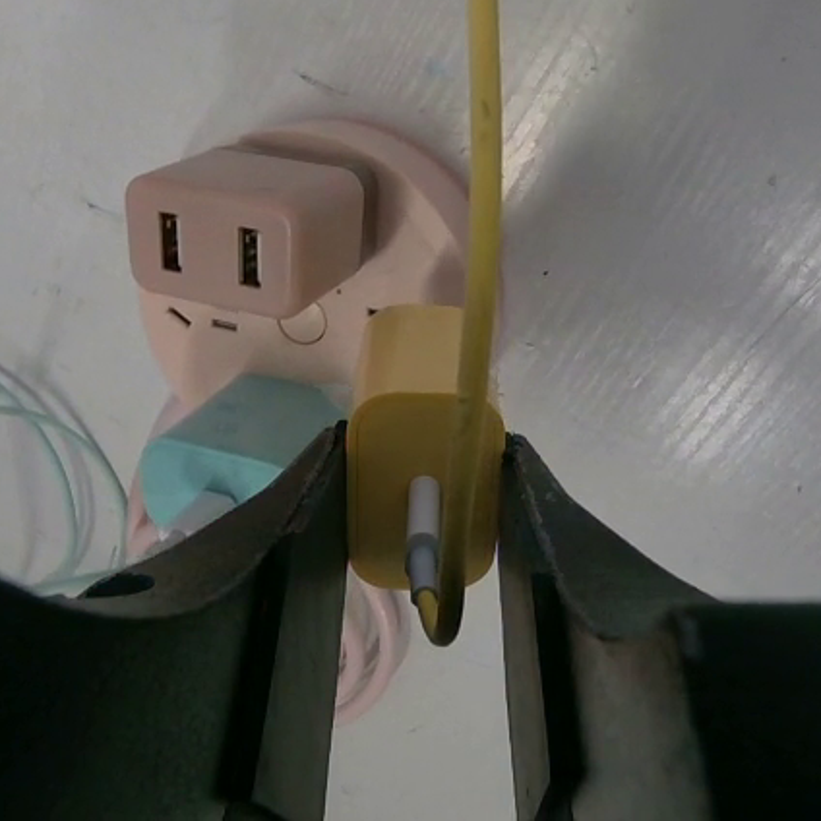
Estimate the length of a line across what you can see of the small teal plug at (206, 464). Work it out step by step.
Physical size ≈ 5.1 cm
Edges: (147, 508), (313, 387)
Size in pixels = √((313 - 147)² + (508 - 387)²) = 205 px
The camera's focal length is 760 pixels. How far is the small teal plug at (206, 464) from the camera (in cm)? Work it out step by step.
Distance from the camera = focal length · physical size / size in pixels = 760 · 5.1 / 205 = 18.9 cm
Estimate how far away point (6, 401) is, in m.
0.275
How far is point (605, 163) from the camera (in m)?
0.199
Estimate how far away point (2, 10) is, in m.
0.220
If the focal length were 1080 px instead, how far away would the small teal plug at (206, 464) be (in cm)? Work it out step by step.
Distance from the camera = focal length · physical size / size in pixels = 1080 · 5.1 / 205 = 26.9 cm
